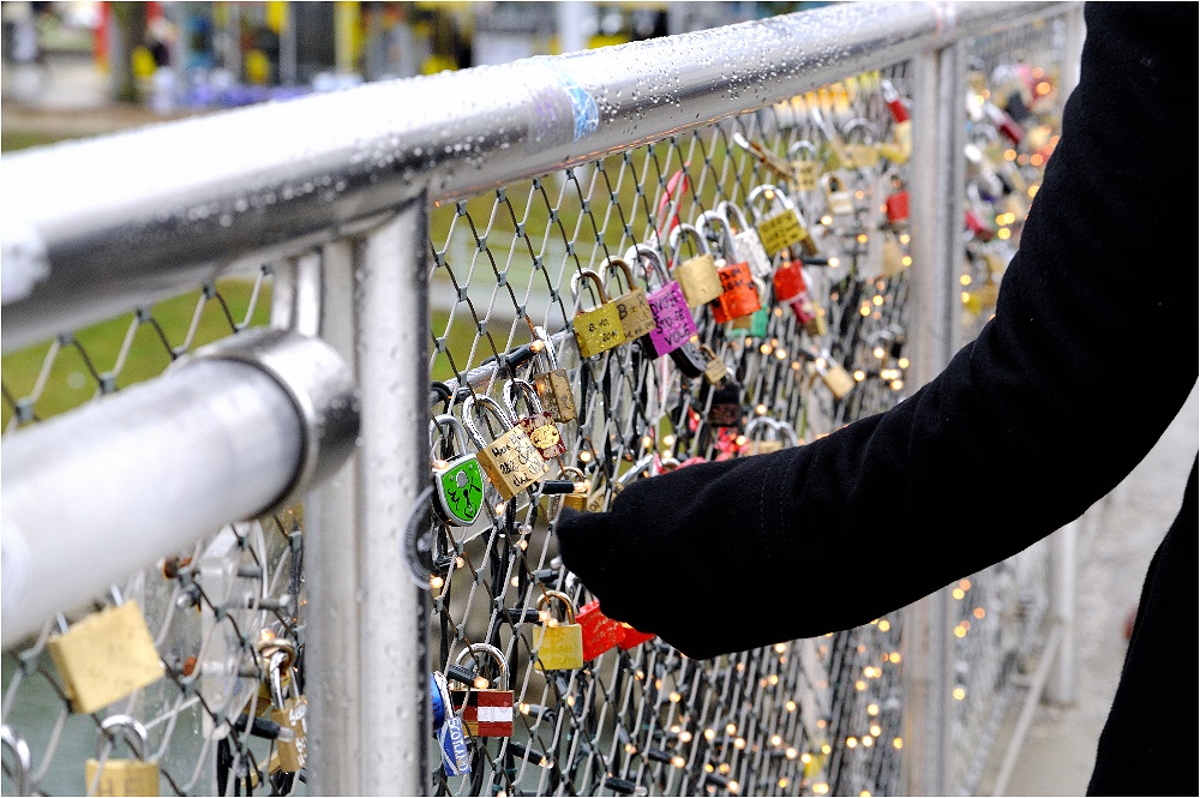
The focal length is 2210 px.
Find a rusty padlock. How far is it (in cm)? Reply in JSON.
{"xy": [503, 450], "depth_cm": 119.9}
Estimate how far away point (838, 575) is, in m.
1.14
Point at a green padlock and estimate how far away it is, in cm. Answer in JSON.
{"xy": [456, 478], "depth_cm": 114.7}
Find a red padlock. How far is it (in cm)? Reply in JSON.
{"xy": [733, 287], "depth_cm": 154.6}
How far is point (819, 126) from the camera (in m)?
1.89
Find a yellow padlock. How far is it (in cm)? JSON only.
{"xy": [106, 658], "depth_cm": 87.6}
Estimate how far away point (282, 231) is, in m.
0.87
